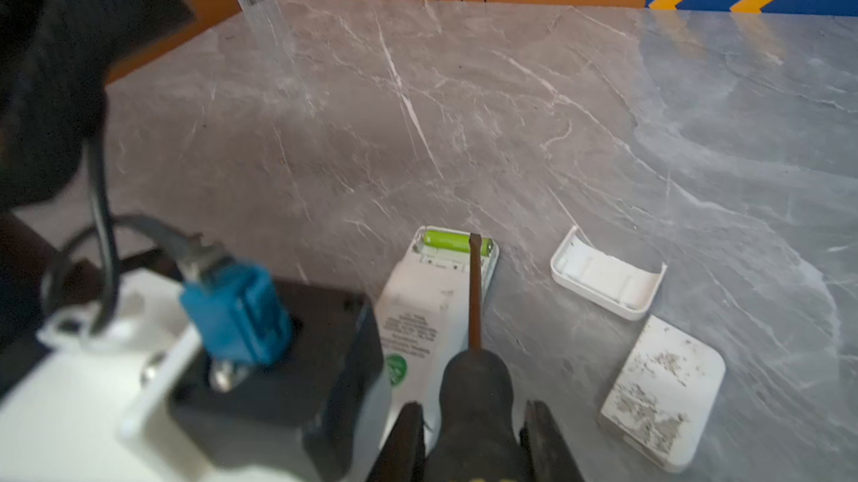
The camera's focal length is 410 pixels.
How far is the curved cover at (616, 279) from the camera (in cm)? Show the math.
Physical size ≈ 5.7 cm
Edges: (555, 252), (654, 296)
Size in pixels = √((654 - 555)² + (296 - 252)²) = 108 px
Depth = focal length · physical size / size in pixels = 410 · 5.7 / 108 = 21.6 cm
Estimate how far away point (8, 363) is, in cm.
9.9
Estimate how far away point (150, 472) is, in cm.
8.1
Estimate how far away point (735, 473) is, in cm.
16.2
